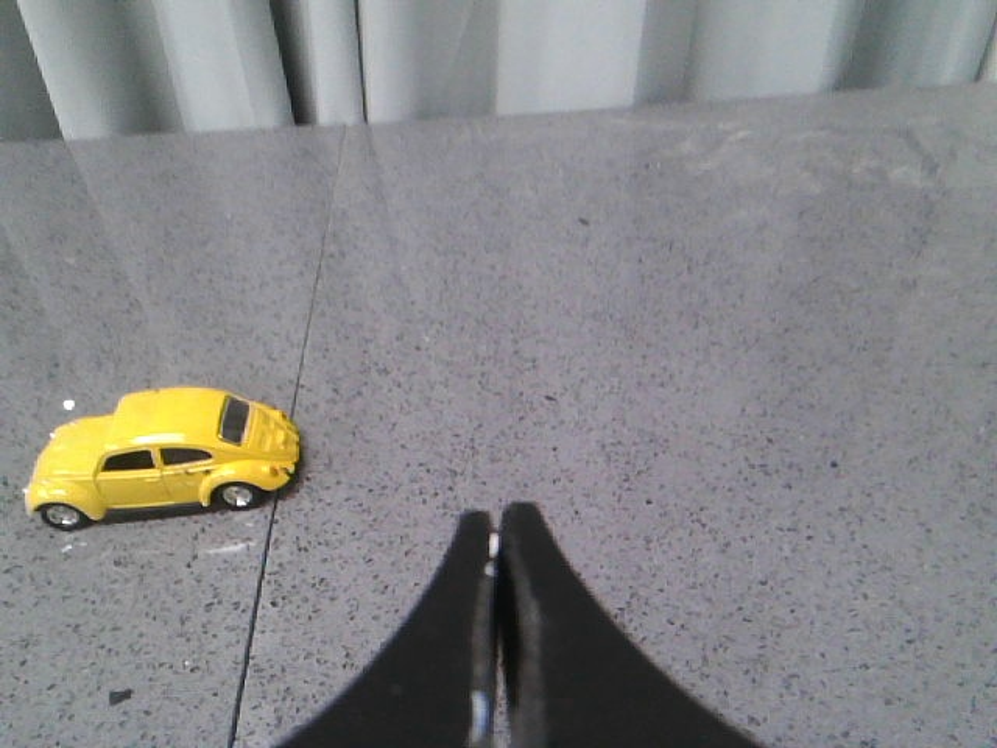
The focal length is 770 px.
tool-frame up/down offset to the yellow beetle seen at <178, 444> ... Down: 68mm.
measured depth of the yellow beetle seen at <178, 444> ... 303mm.
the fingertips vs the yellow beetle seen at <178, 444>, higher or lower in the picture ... Lower.
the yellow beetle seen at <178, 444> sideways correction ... Left: 128mm.
